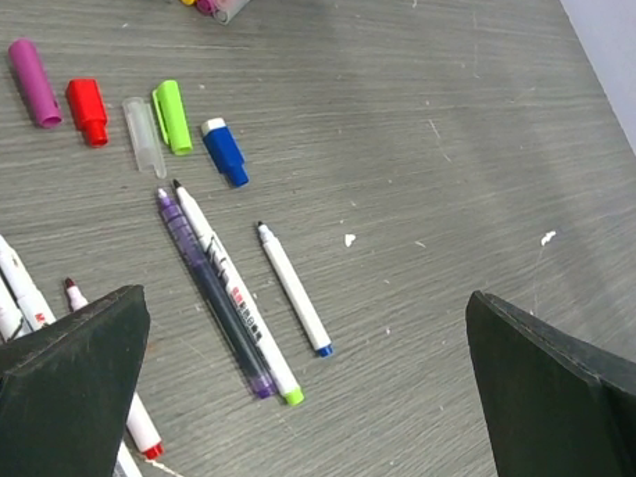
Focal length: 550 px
Along the viewing direction, how far away is the surface at (x=302, y=253)?
Options: 62 cm | 33 cm
Answer: 33 cm
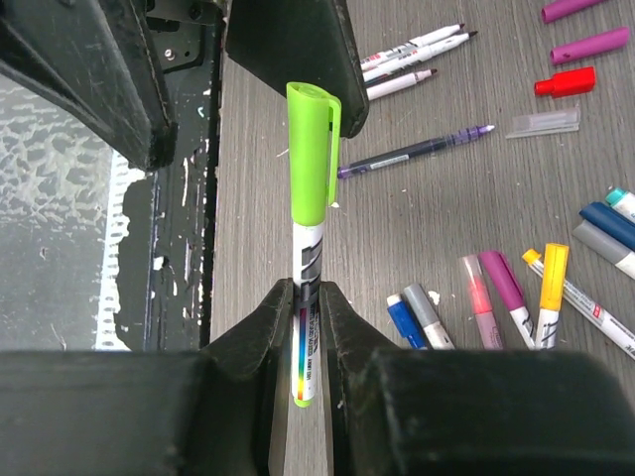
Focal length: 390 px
Along the viewing direction, how far away is the surface at (x=308, y=120)?
Options: 4 cm | 6 cm | 10 cm
Answer: 10 cm
